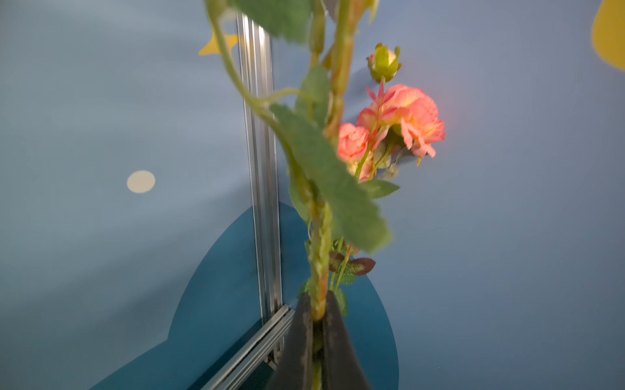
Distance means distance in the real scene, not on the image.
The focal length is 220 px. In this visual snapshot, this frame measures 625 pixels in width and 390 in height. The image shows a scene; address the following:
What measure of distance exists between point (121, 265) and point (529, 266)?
42.9cm

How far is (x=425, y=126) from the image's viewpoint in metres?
0.186

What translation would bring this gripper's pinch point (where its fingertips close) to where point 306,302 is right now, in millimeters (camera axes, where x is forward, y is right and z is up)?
(-11, -7, 9)

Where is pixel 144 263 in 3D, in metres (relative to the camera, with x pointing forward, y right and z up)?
(0.271, -0.208, -0.092)

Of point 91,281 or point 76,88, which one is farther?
point 91,281

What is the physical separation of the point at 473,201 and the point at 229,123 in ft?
1.063

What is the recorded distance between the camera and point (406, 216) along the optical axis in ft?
0.882

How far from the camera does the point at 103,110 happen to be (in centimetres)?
21.7

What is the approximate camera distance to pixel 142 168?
0.252 meters

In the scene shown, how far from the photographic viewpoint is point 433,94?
223 mm

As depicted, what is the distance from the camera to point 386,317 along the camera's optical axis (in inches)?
12.52

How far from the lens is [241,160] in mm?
356

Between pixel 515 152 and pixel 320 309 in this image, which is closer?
pixel 320 309

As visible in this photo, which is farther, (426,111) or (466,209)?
(466,209)

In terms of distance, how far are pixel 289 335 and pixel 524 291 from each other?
0.854 feet

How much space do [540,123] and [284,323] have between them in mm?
465

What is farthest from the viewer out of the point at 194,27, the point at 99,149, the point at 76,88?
the point at 194,27

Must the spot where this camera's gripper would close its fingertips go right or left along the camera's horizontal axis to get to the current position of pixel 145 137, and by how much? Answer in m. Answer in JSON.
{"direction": "left", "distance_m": 0.196}

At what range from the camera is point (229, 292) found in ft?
1.218

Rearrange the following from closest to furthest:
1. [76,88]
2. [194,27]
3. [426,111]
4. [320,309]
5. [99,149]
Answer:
[320,309], [426,111], [76,88], [99,149], [194,27]

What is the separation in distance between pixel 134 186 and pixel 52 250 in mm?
83

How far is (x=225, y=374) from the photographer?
1.193 ft

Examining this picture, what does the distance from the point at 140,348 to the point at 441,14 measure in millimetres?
492

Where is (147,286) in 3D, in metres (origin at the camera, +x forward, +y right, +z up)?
(0.278, -0.209, -0.121)

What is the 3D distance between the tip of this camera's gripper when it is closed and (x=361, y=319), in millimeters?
300

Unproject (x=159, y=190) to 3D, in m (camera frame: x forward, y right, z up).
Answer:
(0.271, -0.189, -0.008)

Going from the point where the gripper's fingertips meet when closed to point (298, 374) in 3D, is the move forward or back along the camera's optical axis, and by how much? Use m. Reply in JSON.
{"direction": "back", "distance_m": 0.038}
